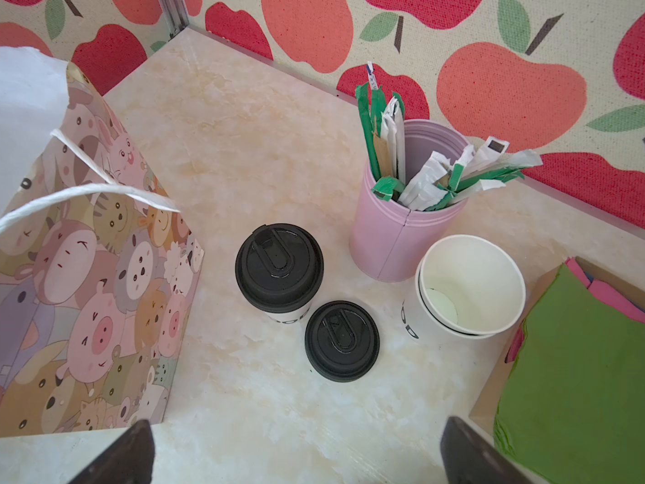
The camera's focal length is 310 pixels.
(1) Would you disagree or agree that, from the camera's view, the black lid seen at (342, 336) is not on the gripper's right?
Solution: Disagree.
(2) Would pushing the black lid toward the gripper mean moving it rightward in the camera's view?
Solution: No.
